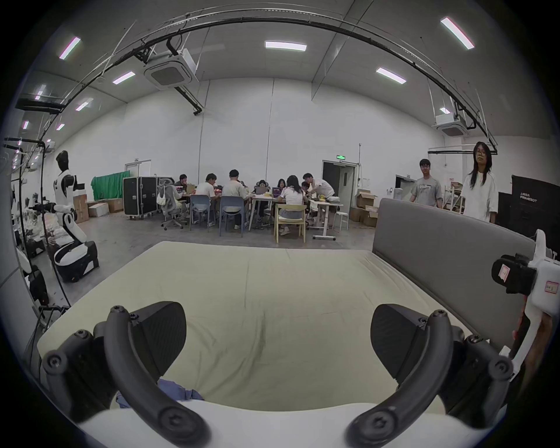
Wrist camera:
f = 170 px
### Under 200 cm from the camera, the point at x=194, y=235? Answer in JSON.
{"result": false}

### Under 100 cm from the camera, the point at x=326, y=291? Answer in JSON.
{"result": true}

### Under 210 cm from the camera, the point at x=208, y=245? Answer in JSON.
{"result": true}

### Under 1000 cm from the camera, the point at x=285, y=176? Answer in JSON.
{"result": true}

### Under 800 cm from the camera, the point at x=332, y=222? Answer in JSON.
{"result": true}

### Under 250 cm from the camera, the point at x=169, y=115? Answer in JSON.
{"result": false}

